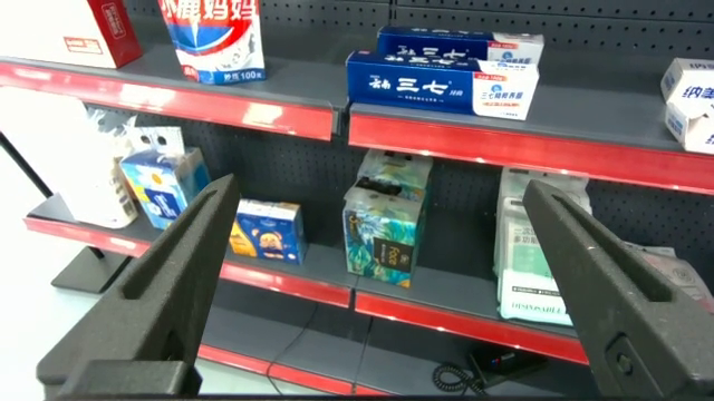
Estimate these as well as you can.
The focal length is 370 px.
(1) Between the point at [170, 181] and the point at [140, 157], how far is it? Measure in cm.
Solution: Roughly 9.0 cm.
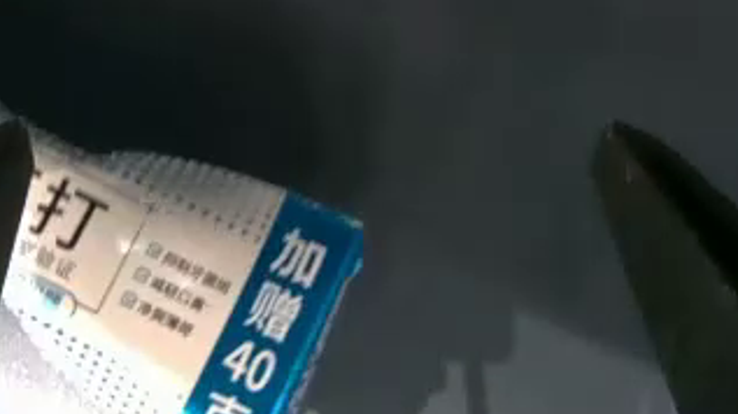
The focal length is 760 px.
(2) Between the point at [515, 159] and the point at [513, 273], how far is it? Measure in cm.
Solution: Roughly 3.0 cm.
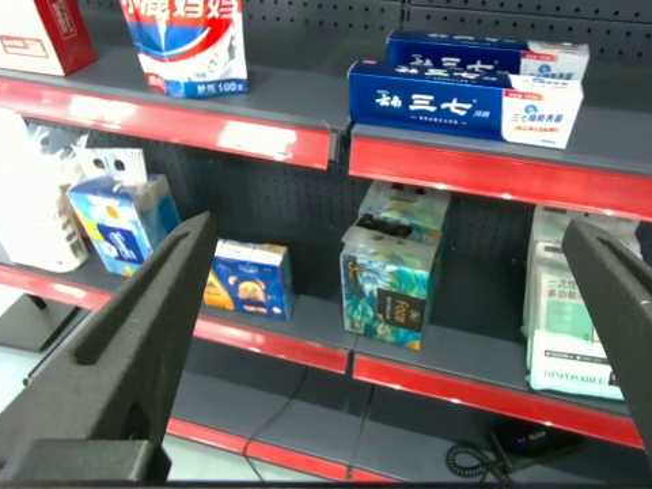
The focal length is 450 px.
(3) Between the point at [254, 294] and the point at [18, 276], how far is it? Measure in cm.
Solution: Roughly 50.6 cm.
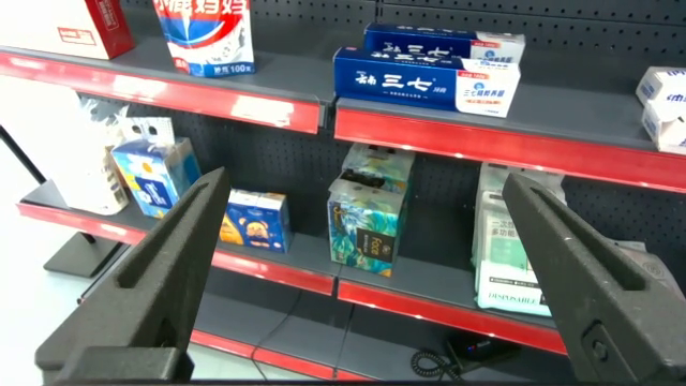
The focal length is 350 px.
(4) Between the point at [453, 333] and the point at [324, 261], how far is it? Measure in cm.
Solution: Roughly 50.5 cm.
